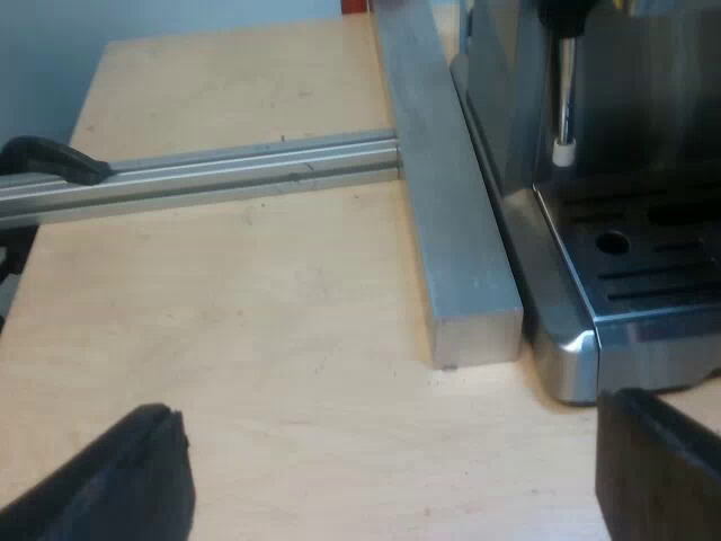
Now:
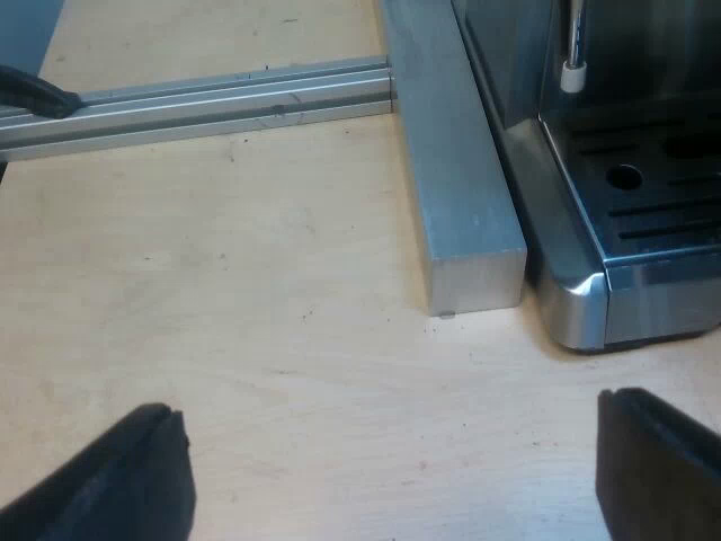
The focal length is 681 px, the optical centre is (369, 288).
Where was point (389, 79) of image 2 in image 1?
[396, 150]
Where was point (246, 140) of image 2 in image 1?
[263, 205]
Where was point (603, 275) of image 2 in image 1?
[593, 333]
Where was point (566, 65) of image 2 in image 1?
[556, 142]
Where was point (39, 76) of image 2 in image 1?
[71, 145]
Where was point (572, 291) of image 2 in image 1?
[565, 347]
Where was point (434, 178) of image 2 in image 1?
[437, 242]
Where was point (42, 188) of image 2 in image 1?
[72, 249]
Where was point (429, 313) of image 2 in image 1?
[433, 367]
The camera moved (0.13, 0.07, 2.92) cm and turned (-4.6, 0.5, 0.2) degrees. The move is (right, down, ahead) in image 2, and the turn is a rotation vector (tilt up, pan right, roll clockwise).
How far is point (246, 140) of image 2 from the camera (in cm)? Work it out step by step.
Same point in image 1: (263, 205)
Lens distortion: small
Corrected for the turn = (263, 205) rotated by (4.6, -0.5, -0.2) degrees = (255, 149)
Disparity in x = 255 − 246 = 9 px, too small to triangulate
Depth ≈ 50.3 cm
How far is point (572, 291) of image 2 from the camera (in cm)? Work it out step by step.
Same point in image 1: (565, 347)
Lens distortion: small
Corrected for the turn = (565, 347) rotated by (4.6, -0.5, -0.2) degrees = (558, 291)
Disparity in x = 558 − 572 = -14 px
Pixels from centre = 558 − 369 = 189 px
Depth = (focal length × move right − pixels from centre × move ahead) ÷ disparity = (681 × 0.13 − 189 × 2.92) ÷ (-14) = (88.53 − 551.88) ÷ (-14) = -463.35 ÷ (-14) = 33.1 cm
